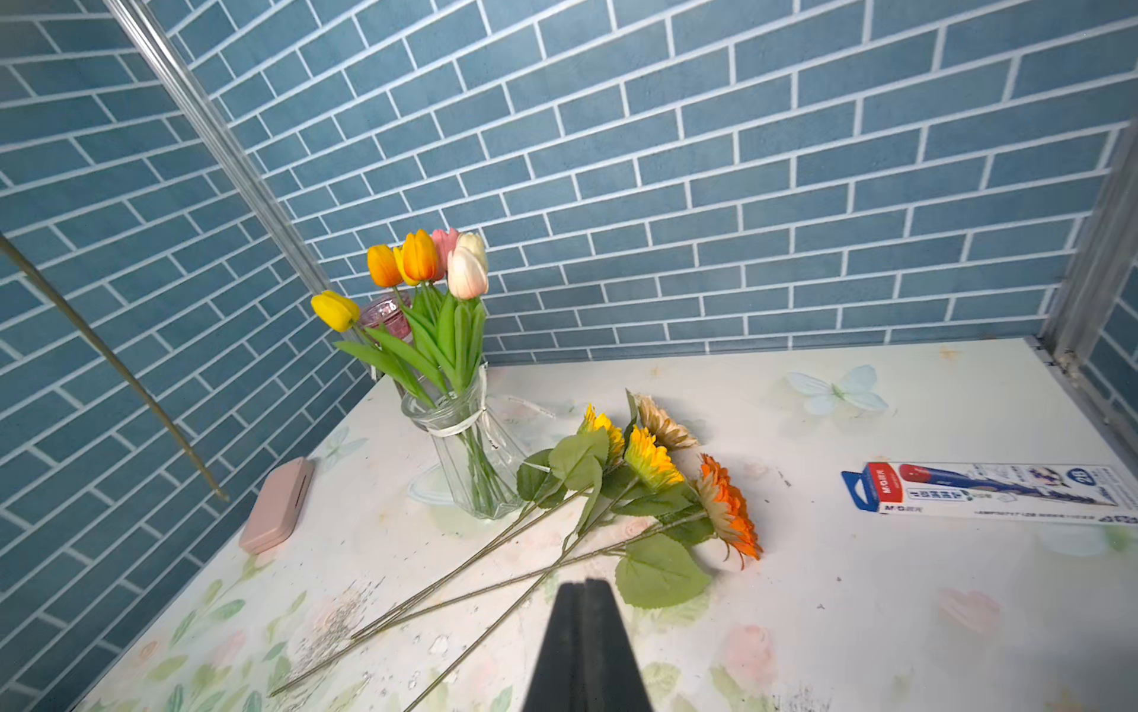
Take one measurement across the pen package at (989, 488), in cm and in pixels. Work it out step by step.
Actual size ≈ 5.5 cm
Opposite edges: (988, 519), (991, 462)
Apparent size = √((991 − 988)² + (519 − 462)²) = 57 px
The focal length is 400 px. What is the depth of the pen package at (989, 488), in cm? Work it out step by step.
Distance = focal length × actual size / apparent size = 400 × 5.5 / 57 = 38.6 cm
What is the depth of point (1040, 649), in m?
0.29
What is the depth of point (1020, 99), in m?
0.39
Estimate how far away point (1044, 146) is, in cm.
39.8
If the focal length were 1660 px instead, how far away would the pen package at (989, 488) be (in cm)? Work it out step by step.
Distance = focal length × actual size / apparent size = 1660 × 5.5 / 57 = 160.2 cm
